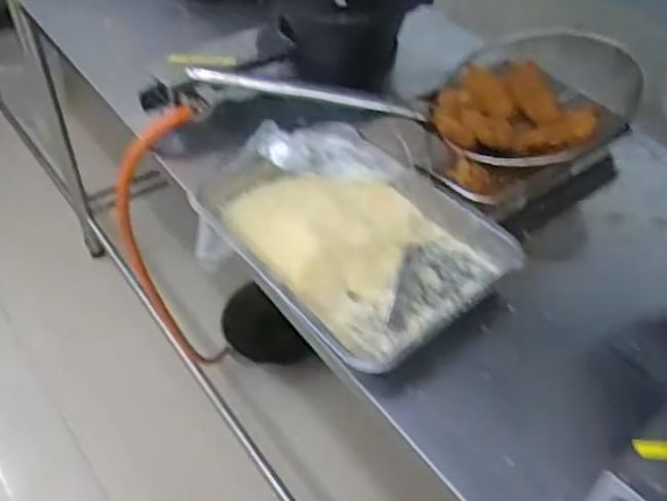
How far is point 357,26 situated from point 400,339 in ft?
2.060

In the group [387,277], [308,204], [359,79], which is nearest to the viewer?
[387,277]

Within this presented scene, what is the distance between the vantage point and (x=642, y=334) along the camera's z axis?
86.7 centimetres

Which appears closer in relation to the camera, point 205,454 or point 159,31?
point 159,31

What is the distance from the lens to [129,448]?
5.890 feet

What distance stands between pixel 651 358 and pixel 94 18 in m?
1.338

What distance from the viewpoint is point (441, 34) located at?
142.6 cm

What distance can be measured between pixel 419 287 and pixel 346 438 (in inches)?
30.68

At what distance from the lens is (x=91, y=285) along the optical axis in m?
2.137

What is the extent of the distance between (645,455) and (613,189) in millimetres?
544

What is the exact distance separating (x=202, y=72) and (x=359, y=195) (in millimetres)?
305

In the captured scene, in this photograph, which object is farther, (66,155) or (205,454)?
(66,155)

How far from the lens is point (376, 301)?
2.780 feet

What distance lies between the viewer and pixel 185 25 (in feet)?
4.810

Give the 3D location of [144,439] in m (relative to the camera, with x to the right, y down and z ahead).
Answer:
(-0.509, 0.509, 1.791)

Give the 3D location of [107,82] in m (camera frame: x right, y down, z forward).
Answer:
(-0.510, -0.378, 1.501)

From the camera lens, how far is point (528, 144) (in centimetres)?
102.8

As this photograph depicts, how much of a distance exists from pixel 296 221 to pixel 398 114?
244 millimetres

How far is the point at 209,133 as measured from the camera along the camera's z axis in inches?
45.95

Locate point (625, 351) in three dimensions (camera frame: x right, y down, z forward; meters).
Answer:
(0.375, 0.130, 0.856)

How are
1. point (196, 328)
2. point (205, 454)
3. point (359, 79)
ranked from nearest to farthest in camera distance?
point (359, 79) → point (205, 454) → point (196, 328)

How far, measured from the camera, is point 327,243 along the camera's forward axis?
90.5 cm

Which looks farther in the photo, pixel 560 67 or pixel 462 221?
pixel 560 67
